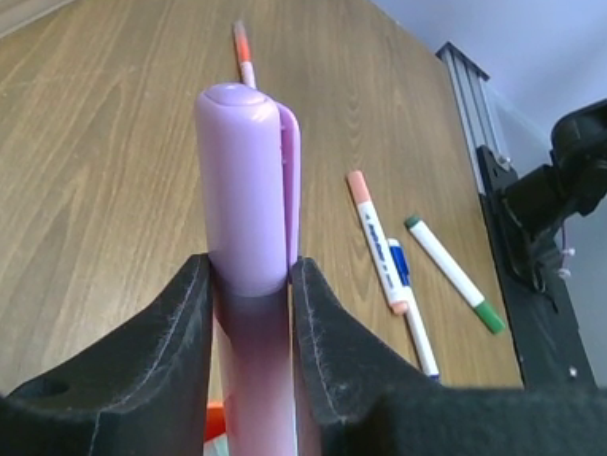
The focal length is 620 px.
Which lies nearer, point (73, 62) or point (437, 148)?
point (73, 62)

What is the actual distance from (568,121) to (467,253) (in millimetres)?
186

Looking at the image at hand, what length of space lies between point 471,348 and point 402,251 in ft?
0.323

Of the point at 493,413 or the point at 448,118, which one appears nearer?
the point at 493,413

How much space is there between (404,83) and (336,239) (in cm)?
32.1

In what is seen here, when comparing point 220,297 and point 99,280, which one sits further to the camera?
point 99,280

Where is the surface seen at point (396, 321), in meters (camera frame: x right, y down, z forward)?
(0.066, 0.066, 0.453)

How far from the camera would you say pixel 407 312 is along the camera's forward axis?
0.461 meters

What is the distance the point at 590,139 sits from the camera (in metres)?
0.606

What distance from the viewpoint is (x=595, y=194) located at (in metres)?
0.625

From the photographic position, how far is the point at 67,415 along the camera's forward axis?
42 millimetres

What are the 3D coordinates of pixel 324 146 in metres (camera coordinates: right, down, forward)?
(0.017, -0.068, 0.515)

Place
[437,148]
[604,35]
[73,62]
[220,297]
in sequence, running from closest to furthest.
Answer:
[220,297], [73,62], [437,148], [604,35]

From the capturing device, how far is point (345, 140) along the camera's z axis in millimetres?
543

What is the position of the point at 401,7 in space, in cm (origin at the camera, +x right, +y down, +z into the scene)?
(13.4, -30.5, 84.5)

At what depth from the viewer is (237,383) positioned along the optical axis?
14.5cm

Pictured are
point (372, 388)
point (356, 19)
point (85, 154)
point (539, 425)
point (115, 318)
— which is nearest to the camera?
point (539, 425)

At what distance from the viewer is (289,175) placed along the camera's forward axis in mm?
134

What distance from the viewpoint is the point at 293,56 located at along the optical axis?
0.562 m

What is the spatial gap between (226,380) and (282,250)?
37 mm

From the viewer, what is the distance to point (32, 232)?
0.950 ft

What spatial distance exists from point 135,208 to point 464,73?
679mm

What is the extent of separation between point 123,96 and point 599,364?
0.548 meters
